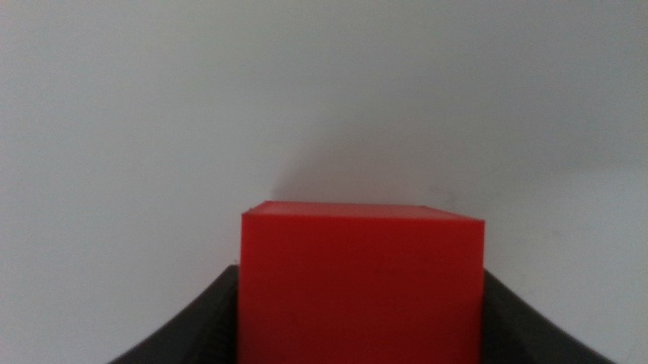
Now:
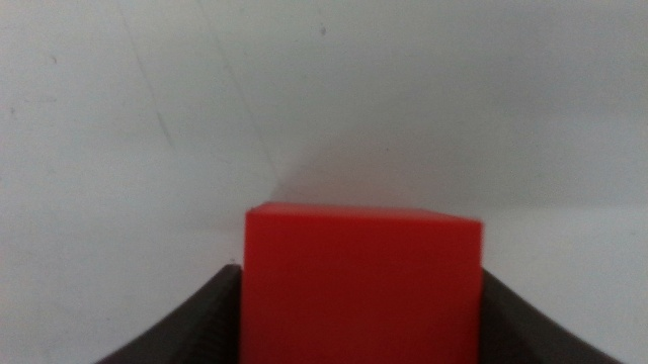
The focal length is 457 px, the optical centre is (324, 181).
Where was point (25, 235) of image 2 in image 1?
out of view
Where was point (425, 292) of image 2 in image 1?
moved
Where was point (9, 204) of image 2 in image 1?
out of view
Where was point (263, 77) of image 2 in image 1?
out of view
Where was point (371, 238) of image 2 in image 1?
moved
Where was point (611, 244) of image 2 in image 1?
out of view
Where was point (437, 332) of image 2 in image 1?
moved
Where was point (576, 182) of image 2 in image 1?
out of view
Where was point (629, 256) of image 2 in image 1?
out of view
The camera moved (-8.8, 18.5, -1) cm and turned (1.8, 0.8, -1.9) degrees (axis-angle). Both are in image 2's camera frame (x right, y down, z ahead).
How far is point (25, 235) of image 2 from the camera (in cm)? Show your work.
Same point in image 1: out of view, so can't triangulate
Depth by eye ~ 14.1 cm
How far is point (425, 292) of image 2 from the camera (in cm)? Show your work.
Same point in image 1: it moved, so can't triangulate
Depth by eye ~ 9.9 cm
